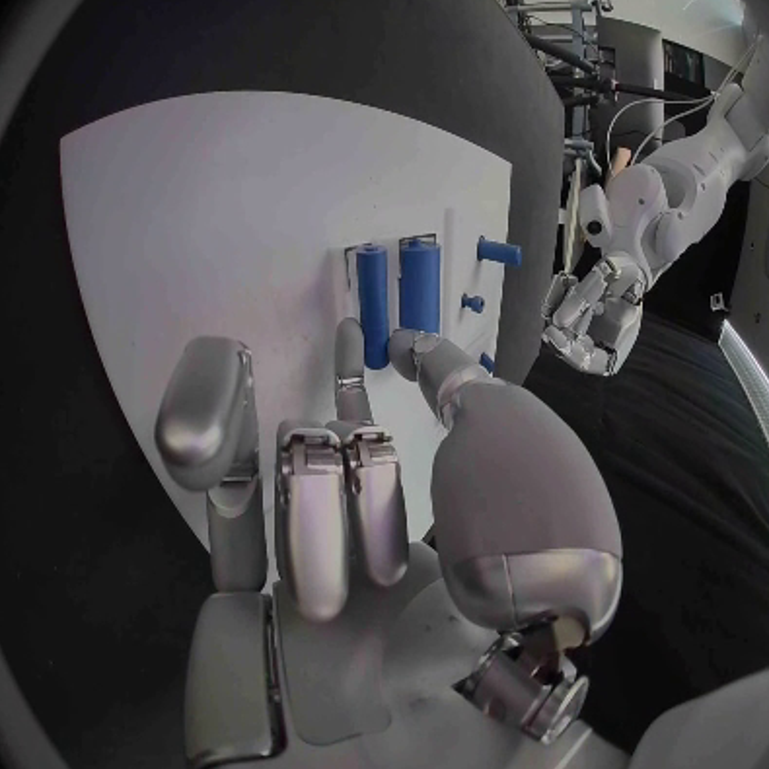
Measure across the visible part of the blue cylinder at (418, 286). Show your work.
True size ≈ 2.4 cm
Endpoints: (400, 286), (439, 286)
Apparent size = 439 − 400 = 39 px
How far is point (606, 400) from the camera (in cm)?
101.6
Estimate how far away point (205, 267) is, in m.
0.082
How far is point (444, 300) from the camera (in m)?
0.223
